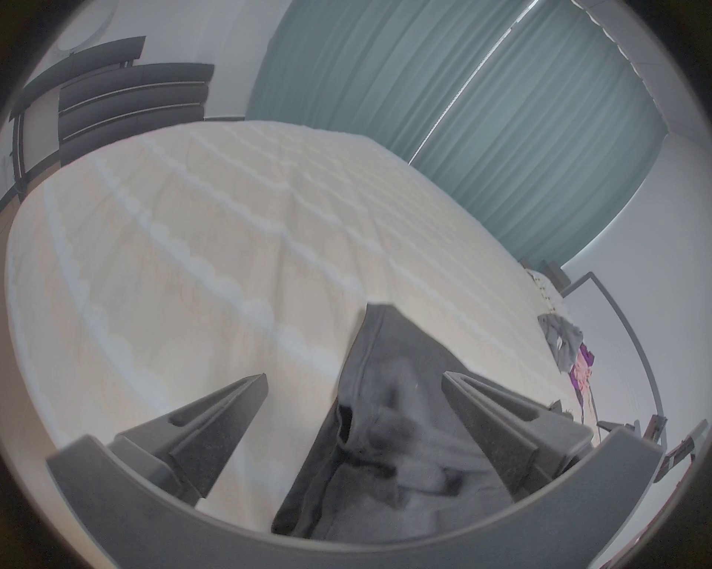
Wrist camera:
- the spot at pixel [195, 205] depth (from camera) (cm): 14
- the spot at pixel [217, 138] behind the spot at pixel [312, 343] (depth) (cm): 10
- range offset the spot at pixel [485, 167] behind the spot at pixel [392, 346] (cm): 95
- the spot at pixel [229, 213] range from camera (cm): 16
